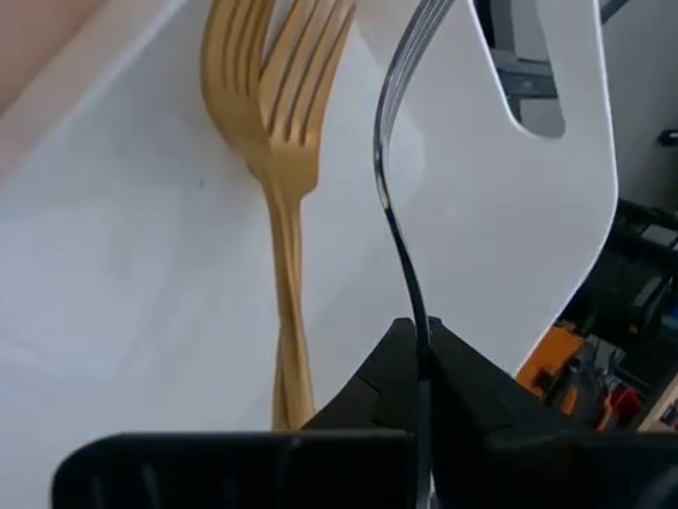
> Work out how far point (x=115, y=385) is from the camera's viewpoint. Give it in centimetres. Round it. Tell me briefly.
The estimated depth of point (x=115, y=385) from the camera is 15 centimetres.
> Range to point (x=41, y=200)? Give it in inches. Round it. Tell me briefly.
Along the camera's viewing axis, point (x=41, y=200) is 5 inches out.
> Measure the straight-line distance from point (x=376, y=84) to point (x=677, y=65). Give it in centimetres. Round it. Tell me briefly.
The 3D distance between point (x=376, y=84) and point (x=677, y=65) comes to 289 centimetres.
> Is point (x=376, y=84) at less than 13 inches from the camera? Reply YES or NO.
YES
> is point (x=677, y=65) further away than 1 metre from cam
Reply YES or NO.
YES
